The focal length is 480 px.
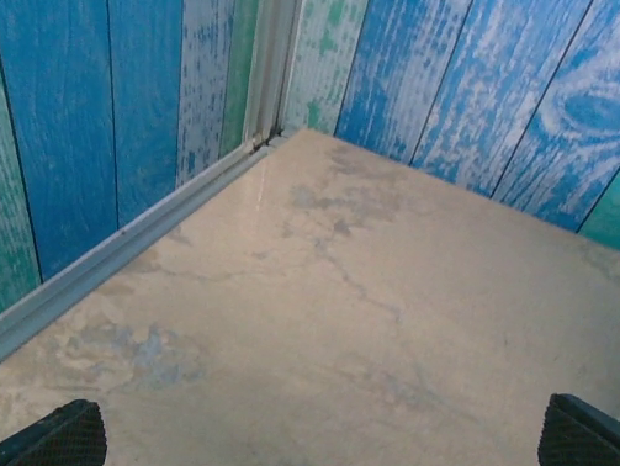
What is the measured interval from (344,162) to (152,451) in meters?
0.35

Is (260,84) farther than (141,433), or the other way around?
(260,84)

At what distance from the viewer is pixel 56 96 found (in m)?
0.31

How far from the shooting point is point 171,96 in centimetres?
41.7

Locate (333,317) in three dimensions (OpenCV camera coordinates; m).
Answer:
(0.016, 0.059, 0.331)

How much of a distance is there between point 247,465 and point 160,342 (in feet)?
0.30

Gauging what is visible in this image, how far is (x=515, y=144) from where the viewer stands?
488mm

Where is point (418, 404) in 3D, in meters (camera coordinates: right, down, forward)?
(0.066, 0.105, 0.287)

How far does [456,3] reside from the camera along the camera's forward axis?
453 mm

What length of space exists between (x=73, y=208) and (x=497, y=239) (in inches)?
14.31

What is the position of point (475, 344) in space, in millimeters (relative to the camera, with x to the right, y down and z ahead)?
(117, 79, 336)

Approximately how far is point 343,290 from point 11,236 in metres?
0.23

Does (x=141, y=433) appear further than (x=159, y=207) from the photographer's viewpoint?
No

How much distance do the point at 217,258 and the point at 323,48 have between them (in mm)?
284

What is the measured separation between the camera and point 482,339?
0.34 meters

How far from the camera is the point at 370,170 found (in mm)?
503

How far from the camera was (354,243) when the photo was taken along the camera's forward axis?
1.317 ft

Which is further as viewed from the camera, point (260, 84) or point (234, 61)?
point (260, 84)

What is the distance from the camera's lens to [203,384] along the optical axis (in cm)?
27.2

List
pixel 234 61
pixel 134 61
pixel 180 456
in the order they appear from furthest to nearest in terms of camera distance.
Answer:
pixel 234 61 → pixel 134 61 → pixel 180 456

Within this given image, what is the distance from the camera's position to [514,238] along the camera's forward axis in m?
0.45

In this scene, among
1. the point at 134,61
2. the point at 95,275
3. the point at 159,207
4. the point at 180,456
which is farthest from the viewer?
the point at 159,207

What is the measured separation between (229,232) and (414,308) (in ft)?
0.51
